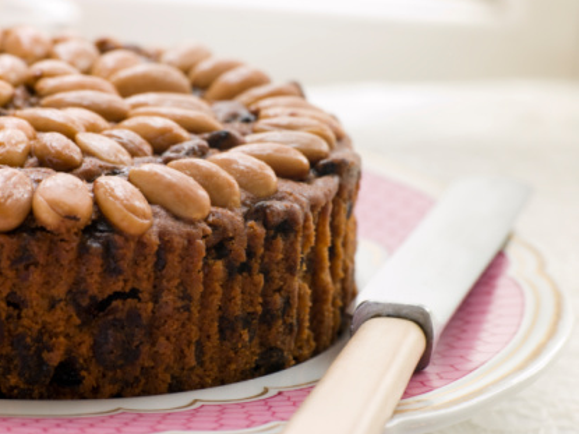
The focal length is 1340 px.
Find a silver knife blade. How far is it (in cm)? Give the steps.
Location: (444, 257)
Edges: (353, 332), (511, 180)
Apparent size = sqrt((511 - 353)^2 + (332 - 180)^2) = 219 px
Physical size: about 5.4 cm
Distance from the camera = focal length * physical size / apparent size = 1340 * 5.4 / 219 = 33.0 cm
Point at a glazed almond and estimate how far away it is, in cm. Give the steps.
Location: (182, 117)
Edges: (129, 112), (222, 126)
Apparent size = sqrt((222 - 129)^2 + (126 - 112)^2) = 94 px
Physical size: about 2.3 cm
Distance from the camera = focal length * physical size / apparent size = 1340 * 2.3 / 94 = 32.8 cm
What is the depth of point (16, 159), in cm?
29.0
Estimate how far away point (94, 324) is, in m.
0.279
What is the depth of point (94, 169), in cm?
28.9
